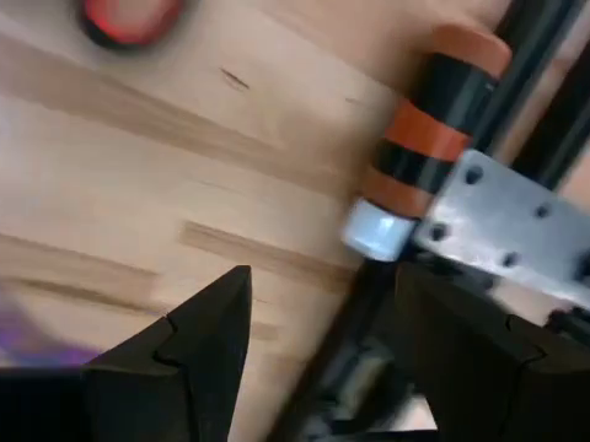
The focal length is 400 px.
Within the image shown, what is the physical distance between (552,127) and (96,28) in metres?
0.211

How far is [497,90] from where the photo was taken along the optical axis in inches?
7.00

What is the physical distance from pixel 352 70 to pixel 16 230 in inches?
5.95

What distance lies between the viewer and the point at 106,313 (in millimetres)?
184

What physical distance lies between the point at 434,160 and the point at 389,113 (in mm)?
32

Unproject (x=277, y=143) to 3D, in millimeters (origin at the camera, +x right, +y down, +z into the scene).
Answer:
(-8, -34, 174)

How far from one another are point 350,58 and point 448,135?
0.171ft

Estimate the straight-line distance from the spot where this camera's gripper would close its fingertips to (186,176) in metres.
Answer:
0.089

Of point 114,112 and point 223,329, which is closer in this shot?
point 223,329

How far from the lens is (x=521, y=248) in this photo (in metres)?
0.218

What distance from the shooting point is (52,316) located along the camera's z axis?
0.577 feet

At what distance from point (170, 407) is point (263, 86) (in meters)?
0.135

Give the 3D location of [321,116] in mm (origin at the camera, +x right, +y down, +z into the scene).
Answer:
(12, -46, 175)

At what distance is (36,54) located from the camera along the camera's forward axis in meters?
0.134

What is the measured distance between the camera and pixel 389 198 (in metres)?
0.177

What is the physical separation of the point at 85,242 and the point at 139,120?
0.186ft

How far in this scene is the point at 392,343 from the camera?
0.165 meters

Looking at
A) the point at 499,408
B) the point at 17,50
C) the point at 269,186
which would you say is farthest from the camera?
the point at 269,186

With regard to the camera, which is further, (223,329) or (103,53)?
(103,53)

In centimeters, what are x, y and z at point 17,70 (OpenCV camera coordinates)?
(-9.4, -5.1, 13.4)

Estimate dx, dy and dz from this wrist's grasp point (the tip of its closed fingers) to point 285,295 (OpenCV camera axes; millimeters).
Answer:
(-15, 21, 102)

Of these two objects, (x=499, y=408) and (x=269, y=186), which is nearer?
(x=499, y=408)

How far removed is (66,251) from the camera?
0.166 meters

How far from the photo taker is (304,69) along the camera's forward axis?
164 millimetres

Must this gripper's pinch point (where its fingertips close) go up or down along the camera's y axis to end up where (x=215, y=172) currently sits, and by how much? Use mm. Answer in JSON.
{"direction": "up", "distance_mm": 38}

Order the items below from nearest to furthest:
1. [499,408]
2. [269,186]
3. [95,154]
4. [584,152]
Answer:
[499,408]
[95,154]
[269,186]
[584,152]

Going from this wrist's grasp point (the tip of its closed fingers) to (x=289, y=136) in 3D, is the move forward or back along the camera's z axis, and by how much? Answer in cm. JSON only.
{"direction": "forward", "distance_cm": 6.6}
